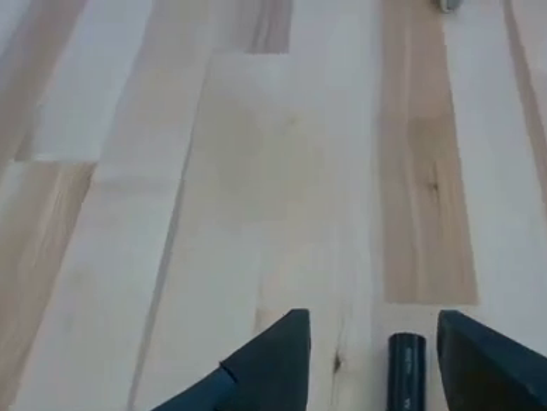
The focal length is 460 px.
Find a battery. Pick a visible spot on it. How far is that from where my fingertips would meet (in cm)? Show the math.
Where the fingertips would meet: pixel (375, 337), depth ≈ 11.0 cm
Battery: pixel (405, 399), depth ≈ 15.4 cm
Forward = object depth − fingertip depth = 15.4 − 11.0 = 4.4 cm
Right of the fingertips ≈ 1.5 cm
Down from the fingertips ≈ 2.9 cm
Distance = √(forward² + right² + down²) = √(4.4² + 1.5² + 2.9²) = 5.5 cm
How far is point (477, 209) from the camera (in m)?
0.20
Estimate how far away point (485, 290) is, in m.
0.19
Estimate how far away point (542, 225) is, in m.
0.20
